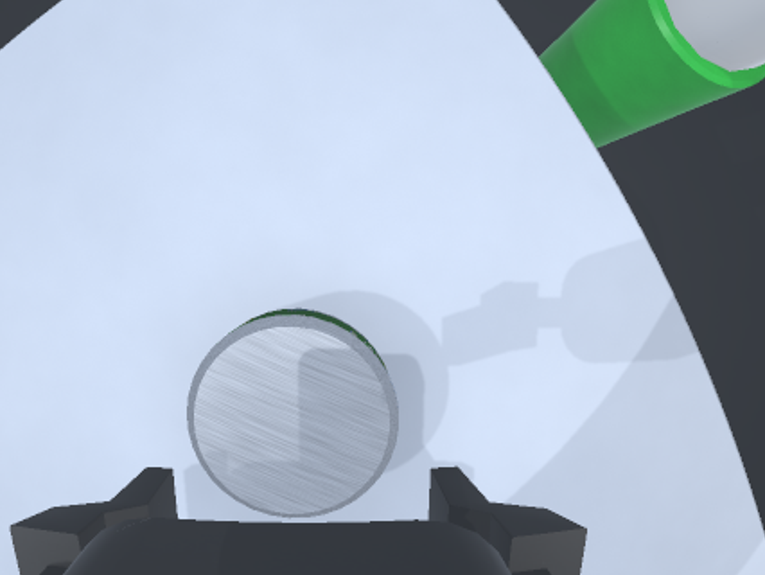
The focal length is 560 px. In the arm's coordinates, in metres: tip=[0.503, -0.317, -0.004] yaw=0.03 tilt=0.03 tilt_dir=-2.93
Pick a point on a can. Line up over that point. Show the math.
Can: at (293, 414)
Where the gripper would land: (314, 420)
Offset right in the image ≈ -0.008 m
Offset up in the image ≈ 0.002 m
Image right, in the arm's axes = (cos(yaw), sin(yaw)) = (cos(0.03), sin(0.03)) = (1.000, 0.030)
Image up, in the arm's axes = (-sin(yaw), cos(yaw)) = (-0.030, 1.000)
Move = offset right * image right + offset up * image up = -0.008 * (1.000, 0.030) + 0.002 * (-0.030, 1.000) = (-0.008, 0.002) m
Target = tip + move = (0.503, -0.317) + (-0.008, 0.002) = (0.495, -0.315) m
Distance to move = sqrt((-0.008)^2 + 0.002^2) = 0.008 m
Already lined up (within 0.02 m)? 0.008 < 0.02, so yes
